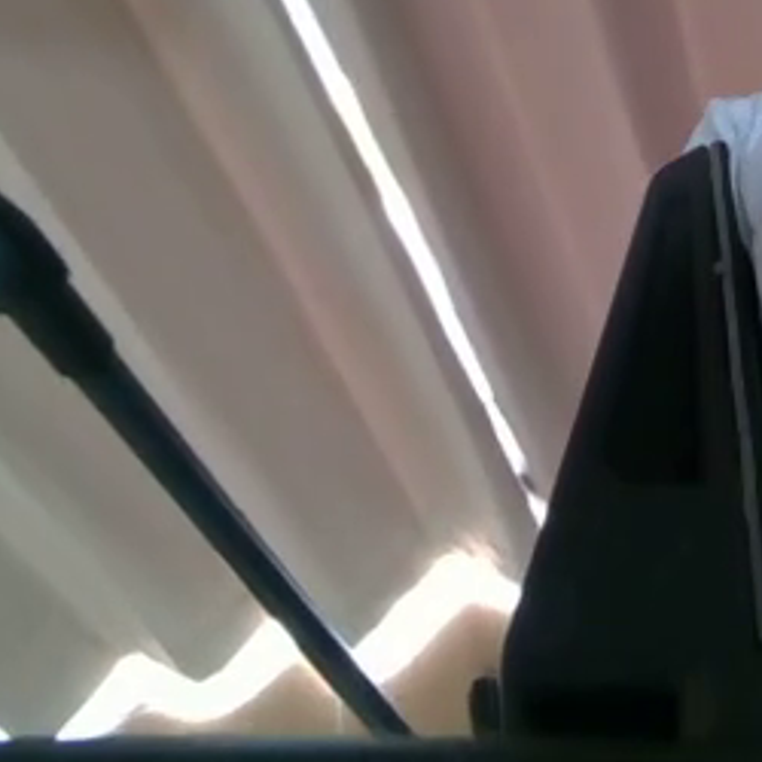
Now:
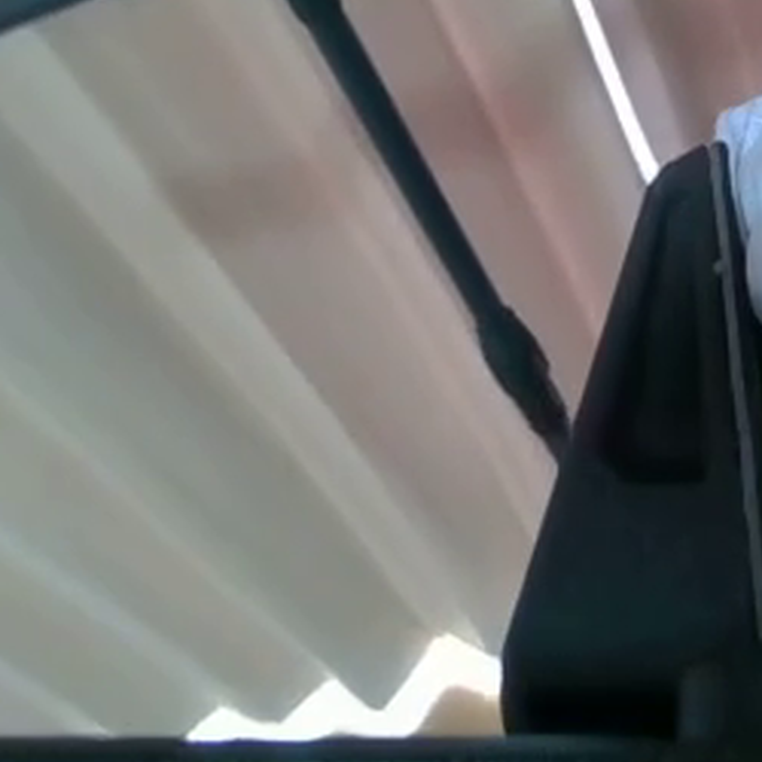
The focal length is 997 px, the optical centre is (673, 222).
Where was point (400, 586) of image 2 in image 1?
[55, 612]
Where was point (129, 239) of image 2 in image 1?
out of view
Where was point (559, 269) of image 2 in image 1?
[220, 202]
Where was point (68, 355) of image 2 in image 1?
out of view
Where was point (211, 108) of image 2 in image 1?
out of view
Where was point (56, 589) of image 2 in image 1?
out of view
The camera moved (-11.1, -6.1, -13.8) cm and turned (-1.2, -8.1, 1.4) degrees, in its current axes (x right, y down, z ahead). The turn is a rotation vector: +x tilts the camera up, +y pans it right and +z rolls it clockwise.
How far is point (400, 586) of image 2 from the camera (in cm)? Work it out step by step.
Same point in image 1: (55, 612)
Lens distortion: too large to triangulate
Estimated depth ≈ 108.4 cm
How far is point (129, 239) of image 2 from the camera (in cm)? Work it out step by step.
Same point in image 1: out of view, so can't triangulate
Estimated depth ≈ 77.7 cm
